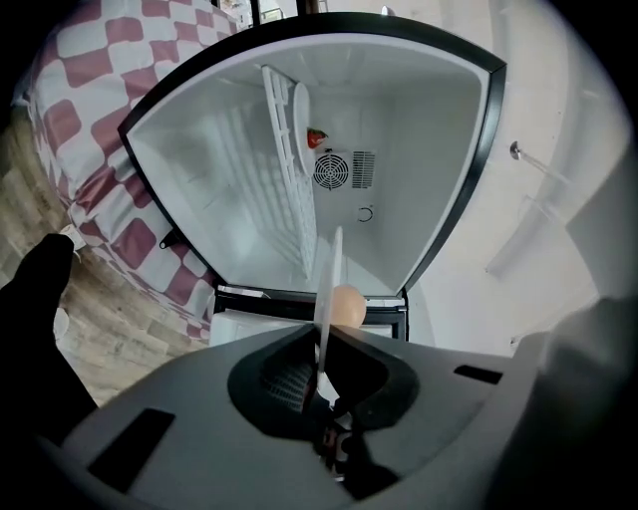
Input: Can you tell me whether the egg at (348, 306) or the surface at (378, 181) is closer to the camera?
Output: egg at (348, 306)
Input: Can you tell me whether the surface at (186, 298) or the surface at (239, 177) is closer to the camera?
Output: surface at (186, 298)
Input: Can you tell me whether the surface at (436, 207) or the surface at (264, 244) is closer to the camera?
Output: surface at (436, 207)
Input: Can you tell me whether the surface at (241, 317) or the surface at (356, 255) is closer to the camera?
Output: surface at (241, 317)
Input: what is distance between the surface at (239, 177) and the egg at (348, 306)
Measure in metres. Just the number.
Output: 0.399
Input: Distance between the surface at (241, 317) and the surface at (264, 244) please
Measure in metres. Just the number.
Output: 0.218
